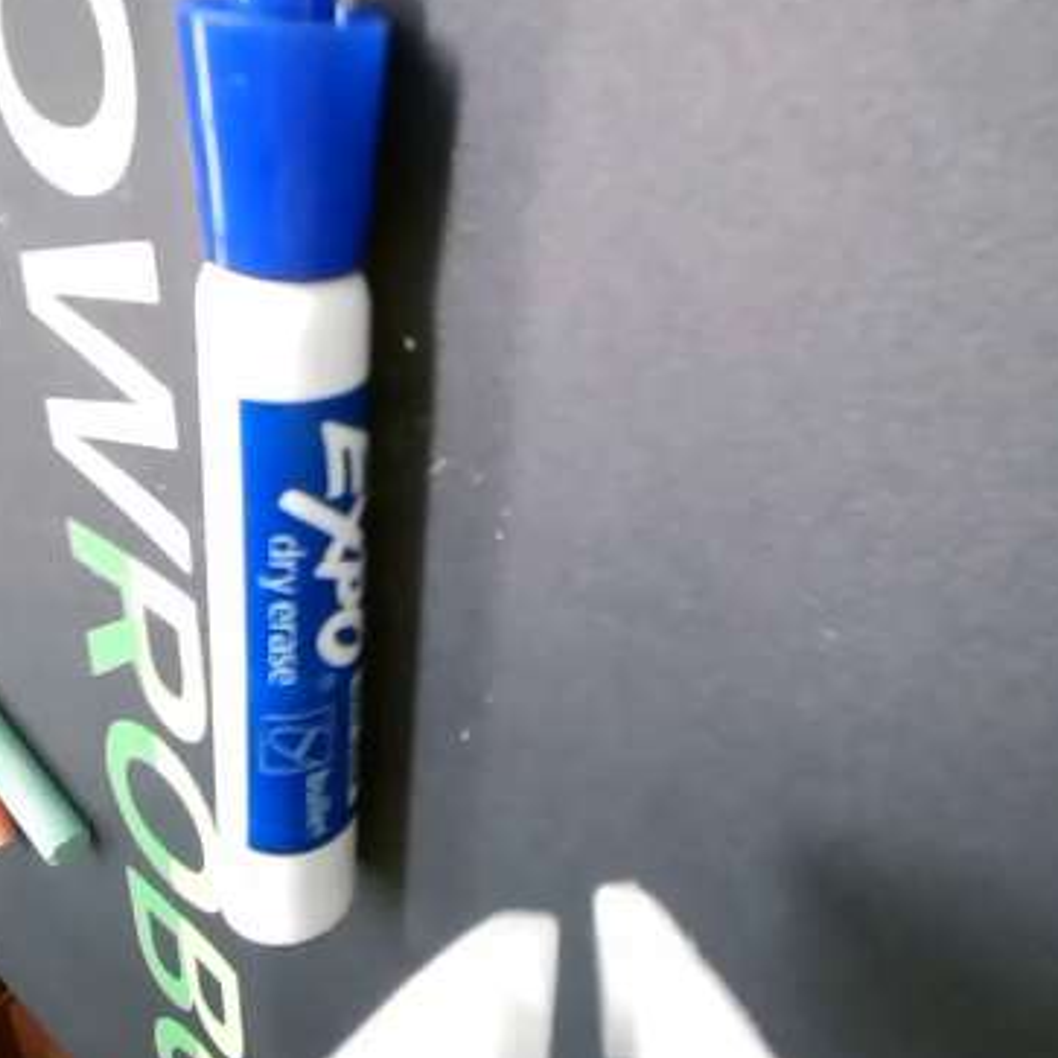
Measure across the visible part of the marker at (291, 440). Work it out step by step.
Actual span: about 1.6 cm
Edge pixels: (202, 440), (365, 440)
Span in pixels = 365 - 202 = 163 px
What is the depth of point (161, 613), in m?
0.16
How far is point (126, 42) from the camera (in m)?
0.12
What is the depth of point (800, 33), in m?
0.07
